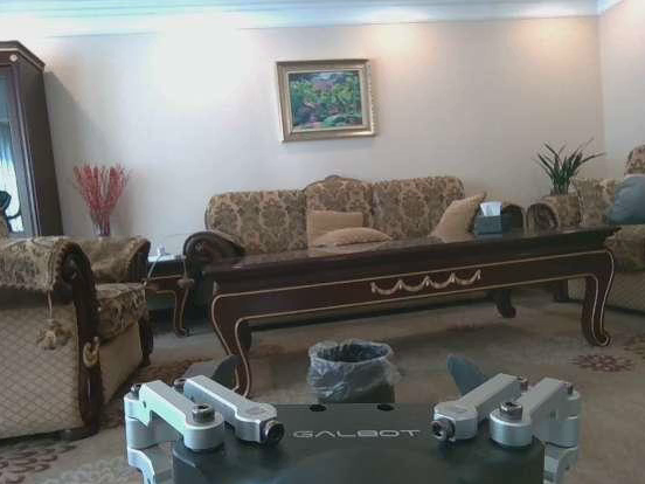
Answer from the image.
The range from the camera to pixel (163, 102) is 12.2 ft.
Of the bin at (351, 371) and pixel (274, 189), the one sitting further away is pixel (274, 189).
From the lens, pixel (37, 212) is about 10.5 ft away.
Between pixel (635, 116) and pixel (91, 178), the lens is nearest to pixel (91, 178).
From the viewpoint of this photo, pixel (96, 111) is 11.9 ft away.
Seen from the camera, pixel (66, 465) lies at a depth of 4.3 ft.
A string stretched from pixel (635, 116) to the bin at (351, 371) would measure 13.5 ft.
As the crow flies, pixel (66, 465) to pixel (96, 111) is 10.0 ft.
